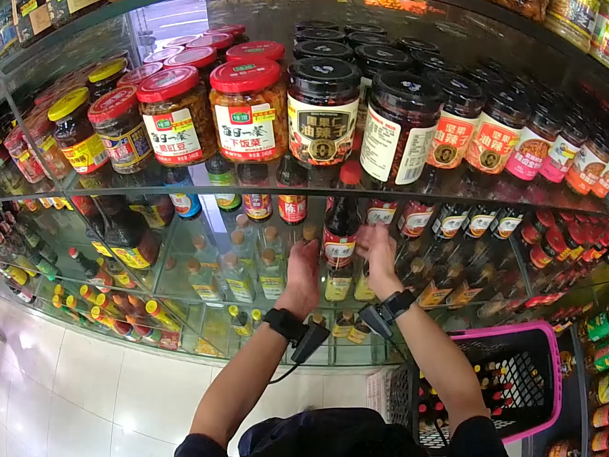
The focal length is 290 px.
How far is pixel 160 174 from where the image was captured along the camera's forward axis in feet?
1.715

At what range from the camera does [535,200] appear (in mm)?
477

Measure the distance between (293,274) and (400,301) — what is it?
0.583ft

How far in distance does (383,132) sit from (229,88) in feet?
0.452

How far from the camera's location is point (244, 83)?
22.2 cm

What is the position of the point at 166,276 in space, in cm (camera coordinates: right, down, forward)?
(-47.9, 16.8, 90.0)

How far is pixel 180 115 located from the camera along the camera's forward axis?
235 millimetres

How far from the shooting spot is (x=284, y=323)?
39.6cm

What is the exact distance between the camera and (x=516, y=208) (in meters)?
0.508

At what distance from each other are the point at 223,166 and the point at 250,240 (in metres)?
0.251

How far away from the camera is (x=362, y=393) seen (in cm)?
126.6

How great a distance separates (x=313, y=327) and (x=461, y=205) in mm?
379

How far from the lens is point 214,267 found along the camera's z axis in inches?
29.15

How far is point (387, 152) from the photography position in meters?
0.237

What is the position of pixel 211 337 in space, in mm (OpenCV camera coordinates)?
(-399, 470, 1122)

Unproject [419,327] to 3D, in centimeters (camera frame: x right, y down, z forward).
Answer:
(17.7, 15.2, 39.4)
